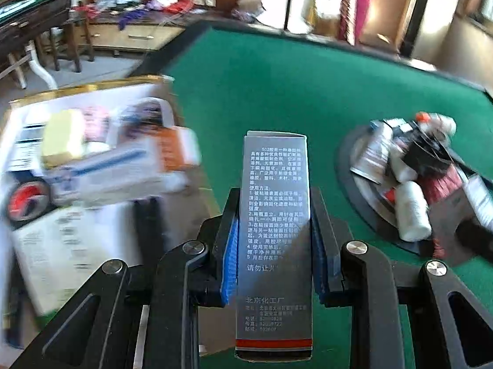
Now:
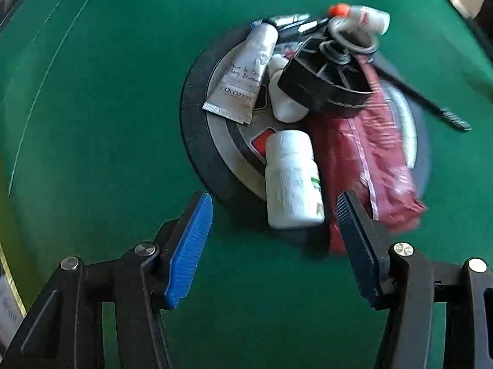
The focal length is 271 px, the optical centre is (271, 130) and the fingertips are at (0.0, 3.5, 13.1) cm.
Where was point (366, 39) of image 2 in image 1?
[442, 137]
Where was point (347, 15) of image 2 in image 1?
[428, 120]
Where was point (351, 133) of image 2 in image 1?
[441, 189]
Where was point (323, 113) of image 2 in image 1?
[425, 176]
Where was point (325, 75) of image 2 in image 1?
[429, 152]
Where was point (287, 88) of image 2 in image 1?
[407, 159]
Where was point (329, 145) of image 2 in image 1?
[429, 195]
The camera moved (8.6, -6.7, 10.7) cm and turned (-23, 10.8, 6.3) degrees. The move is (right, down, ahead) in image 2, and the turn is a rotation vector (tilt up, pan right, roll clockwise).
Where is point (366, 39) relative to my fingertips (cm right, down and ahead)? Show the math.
In image 1: (442, 137)
Lens distortion: too large to triangulate
Depth ≈ 26.5 cm
Right of the camera ≈ 10.2 cm
Down from the camera ≈ -9.7 cm
Offset = (right, down, depth) − fingertips = (10.2, -9.7, 26.5) − (0.0, 3.5, 13.1) = (10.2, -13.2, 13.4) cm
Between the fingers? no
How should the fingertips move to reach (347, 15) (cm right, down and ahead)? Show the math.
In image 1: (428, 120)
Lens distortion: too large to triangulate
Depth ≈ 28.0 cm
Right of the camera ≈ 8.6 cm
Down from the camera ≈ -13.1 cm
Offset = (right, down, depth) − fingertips = (8.6, -13.1, 28.0) − (0.0, 3.5, 13.1) = (8.6, -16.6, 14.9) cm
Between the fingers? no
